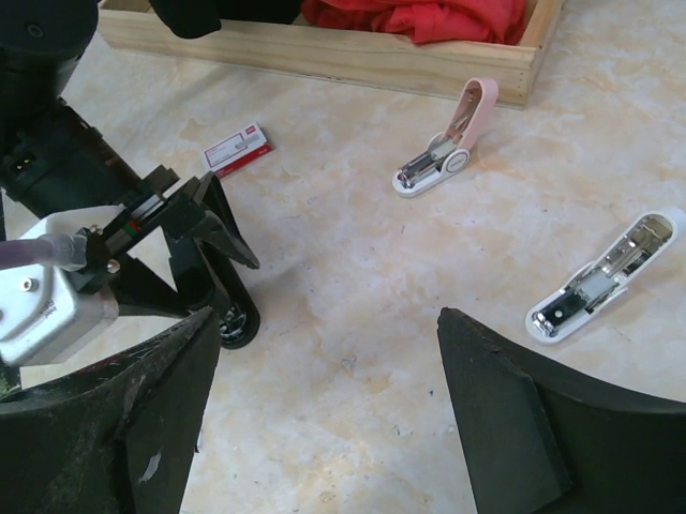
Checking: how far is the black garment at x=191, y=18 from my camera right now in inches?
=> ~14.5 inches.
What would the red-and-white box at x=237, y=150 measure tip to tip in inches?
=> ~2.6 inches.
